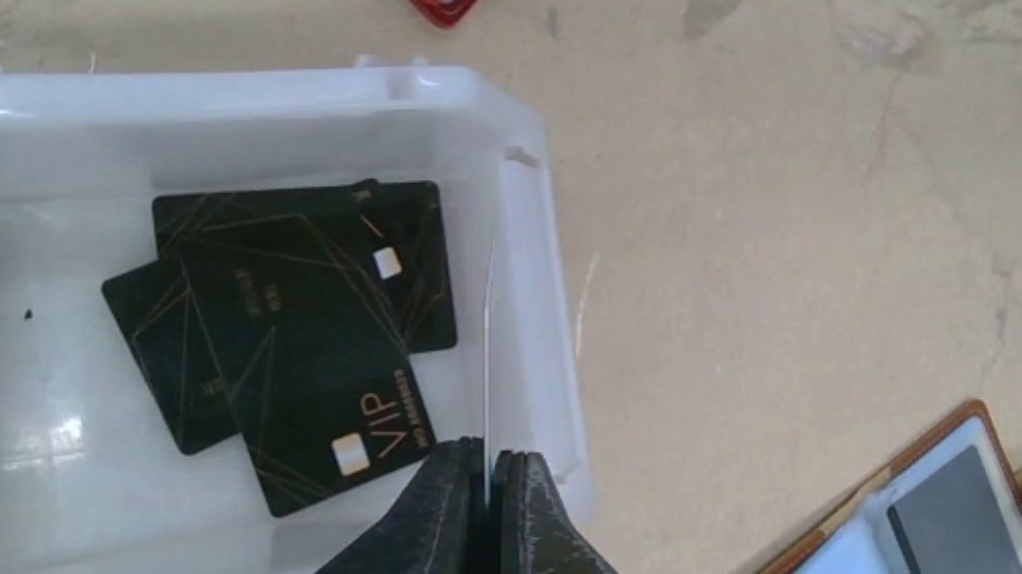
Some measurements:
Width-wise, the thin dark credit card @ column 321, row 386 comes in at 5 cm.
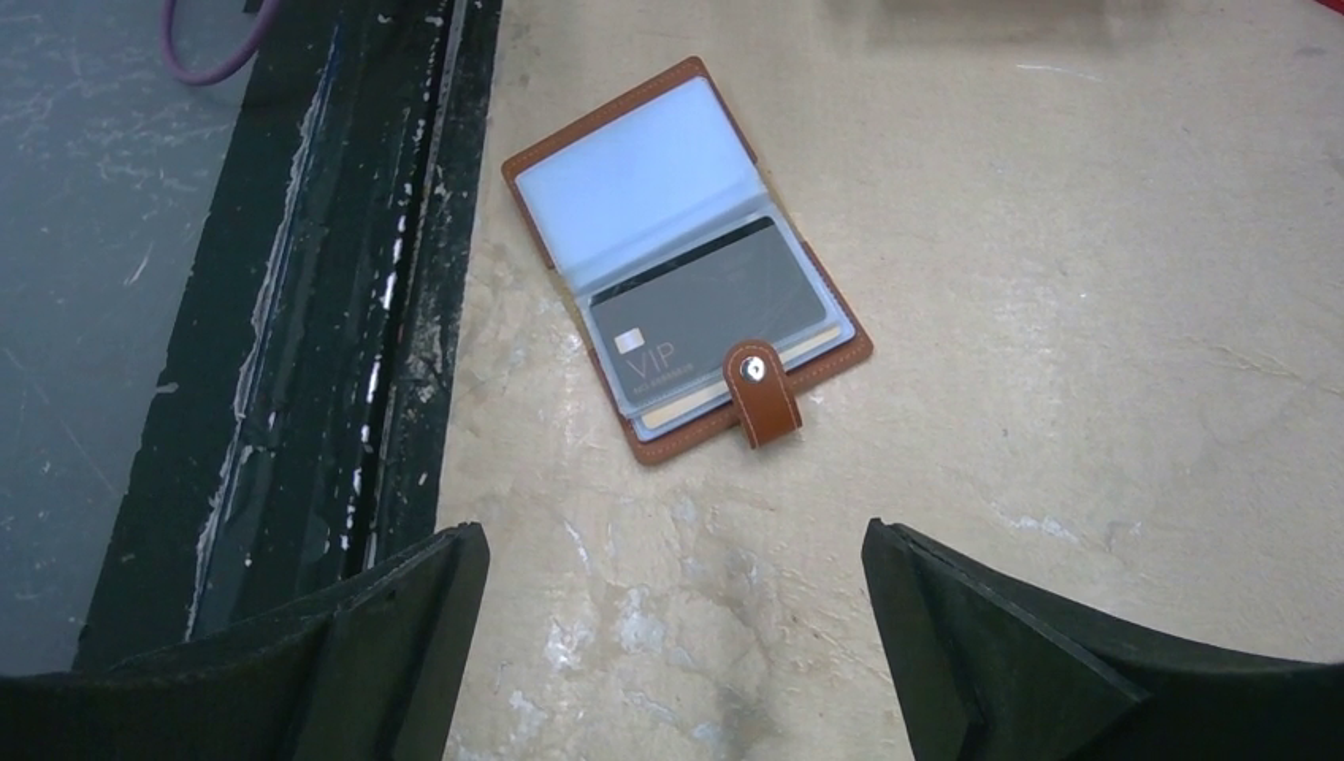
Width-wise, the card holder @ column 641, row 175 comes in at 10 cm.
